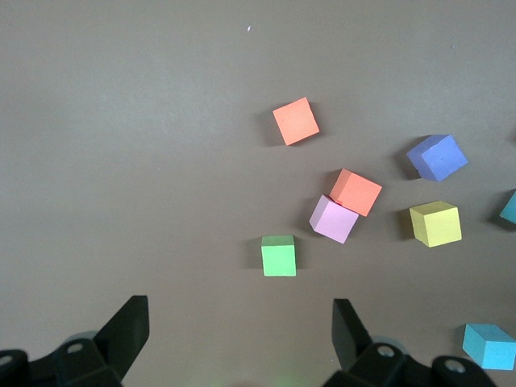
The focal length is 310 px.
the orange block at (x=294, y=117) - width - 58 millimetres.
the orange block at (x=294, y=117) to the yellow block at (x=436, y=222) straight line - 310 millimetres.
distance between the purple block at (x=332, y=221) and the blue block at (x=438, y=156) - 209 millimetres.
